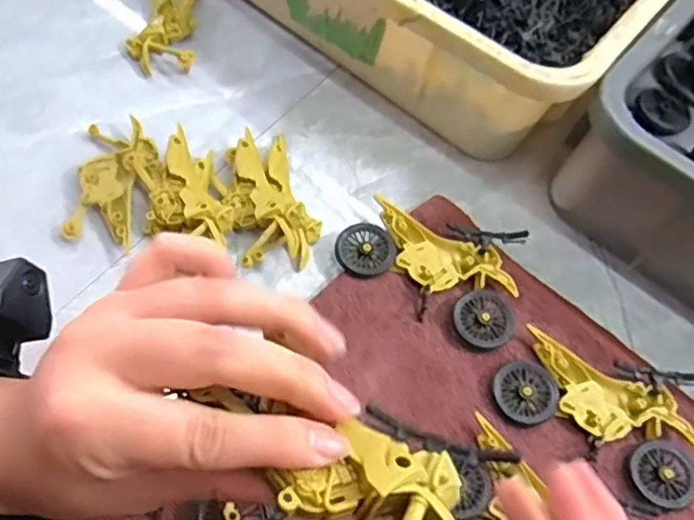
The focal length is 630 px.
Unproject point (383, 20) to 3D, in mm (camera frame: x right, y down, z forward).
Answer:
(22, -165, 461)

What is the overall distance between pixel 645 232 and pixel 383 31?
21.7 centimetres

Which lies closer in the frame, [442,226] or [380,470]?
[380,470]

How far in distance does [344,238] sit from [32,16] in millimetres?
314

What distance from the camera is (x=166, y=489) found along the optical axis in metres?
0.19

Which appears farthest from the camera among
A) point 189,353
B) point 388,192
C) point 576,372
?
point 388,192

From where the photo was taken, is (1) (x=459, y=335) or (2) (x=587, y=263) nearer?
(1) (x=459, y=335)

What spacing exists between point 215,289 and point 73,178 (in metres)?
0.27

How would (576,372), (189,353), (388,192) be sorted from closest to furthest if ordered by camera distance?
1. (189,353)
2. (576,372)
3. (388,192)

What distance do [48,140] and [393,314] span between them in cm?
27.1

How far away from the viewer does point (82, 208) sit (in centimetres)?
39.6

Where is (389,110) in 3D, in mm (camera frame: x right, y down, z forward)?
(29, -112, 499)

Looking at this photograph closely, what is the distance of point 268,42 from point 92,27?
0.14 metres

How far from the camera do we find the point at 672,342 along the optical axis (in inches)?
17.78

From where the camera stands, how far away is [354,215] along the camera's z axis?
45.2 cm

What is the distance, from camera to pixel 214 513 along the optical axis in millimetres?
315

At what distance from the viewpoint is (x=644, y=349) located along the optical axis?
0.44 metres

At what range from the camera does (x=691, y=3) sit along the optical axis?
46.6 centimetres

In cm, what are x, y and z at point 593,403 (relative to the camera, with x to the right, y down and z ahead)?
(14.2, 8.6, 40.3)

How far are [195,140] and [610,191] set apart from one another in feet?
0.90

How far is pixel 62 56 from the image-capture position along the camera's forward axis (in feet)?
1.53

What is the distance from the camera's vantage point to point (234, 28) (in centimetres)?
51.2

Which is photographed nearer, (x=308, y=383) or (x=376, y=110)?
(x=308, y=383)
